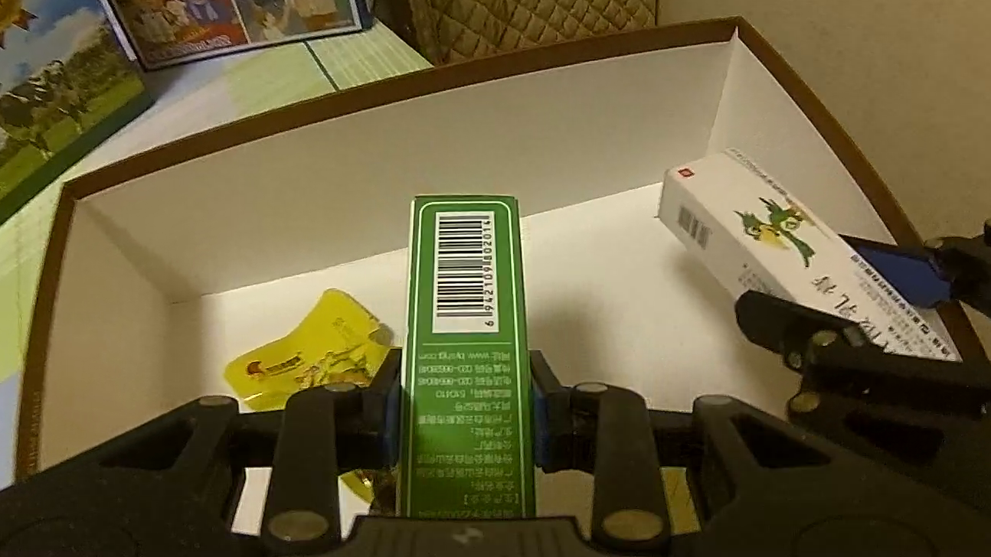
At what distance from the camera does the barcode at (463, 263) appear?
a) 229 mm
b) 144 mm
b)
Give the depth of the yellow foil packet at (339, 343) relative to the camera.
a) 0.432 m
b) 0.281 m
b)
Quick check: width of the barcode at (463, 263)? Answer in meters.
0.015 m.
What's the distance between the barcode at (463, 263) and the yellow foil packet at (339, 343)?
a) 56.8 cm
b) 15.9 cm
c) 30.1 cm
b)
